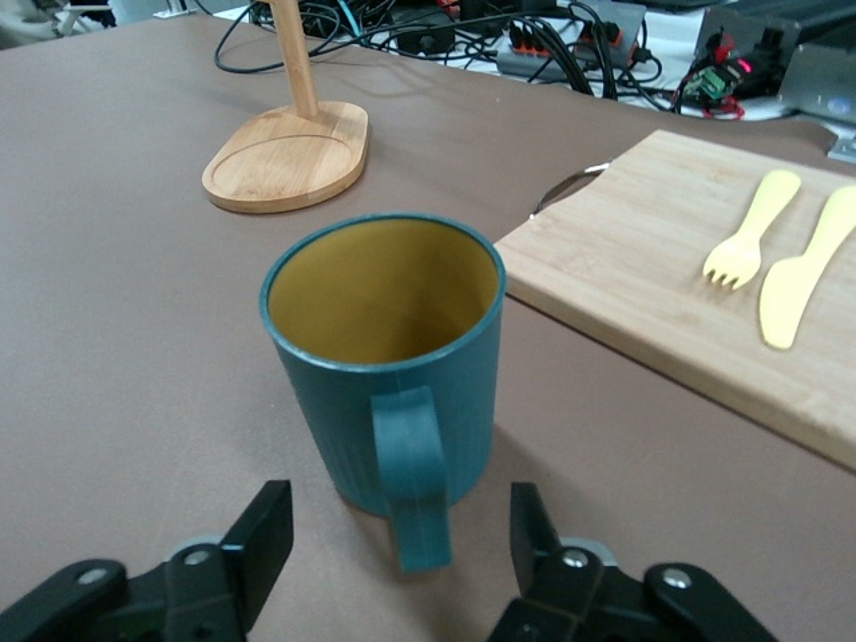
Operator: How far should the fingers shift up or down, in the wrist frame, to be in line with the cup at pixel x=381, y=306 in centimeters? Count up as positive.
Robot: 6.5
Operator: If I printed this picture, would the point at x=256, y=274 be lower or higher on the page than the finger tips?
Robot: higher
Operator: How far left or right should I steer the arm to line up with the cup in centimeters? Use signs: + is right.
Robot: -1.2
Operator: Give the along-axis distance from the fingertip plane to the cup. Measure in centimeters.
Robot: 6.8
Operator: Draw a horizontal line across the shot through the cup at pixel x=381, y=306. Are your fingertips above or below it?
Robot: below
